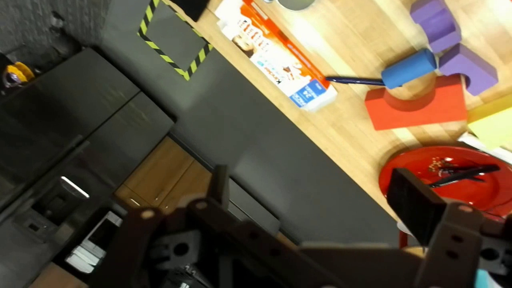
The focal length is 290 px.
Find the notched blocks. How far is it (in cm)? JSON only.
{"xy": [465, 65], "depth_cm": 43.9}
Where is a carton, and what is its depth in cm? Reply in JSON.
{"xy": [276, 59], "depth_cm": 56.9}
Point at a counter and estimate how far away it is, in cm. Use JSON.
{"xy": [348, 137], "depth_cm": 67.6}
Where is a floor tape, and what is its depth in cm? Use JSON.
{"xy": [198, 61], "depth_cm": 193.1}
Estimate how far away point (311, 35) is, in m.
0.536
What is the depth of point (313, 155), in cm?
210.4
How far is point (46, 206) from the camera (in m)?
1.609
